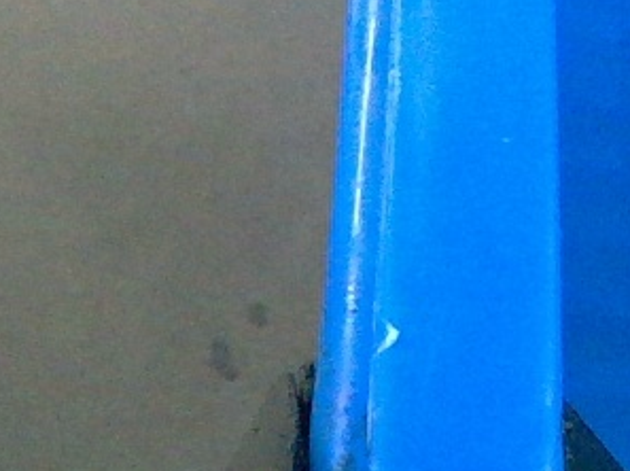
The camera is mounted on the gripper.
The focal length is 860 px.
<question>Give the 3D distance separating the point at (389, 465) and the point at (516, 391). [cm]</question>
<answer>around 1.2cm</answer>
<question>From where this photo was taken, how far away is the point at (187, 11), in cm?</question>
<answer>around 72.5cm</answer>
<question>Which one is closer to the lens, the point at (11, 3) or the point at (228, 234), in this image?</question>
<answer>the point at (228, 234)</answer>
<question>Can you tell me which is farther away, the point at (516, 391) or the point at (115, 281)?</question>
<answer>the point at (115, 281)</answer>
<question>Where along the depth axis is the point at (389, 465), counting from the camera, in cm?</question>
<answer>around 6.6cm</answer>
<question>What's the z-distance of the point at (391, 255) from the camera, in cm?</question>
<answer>around 7.2cm</answer>
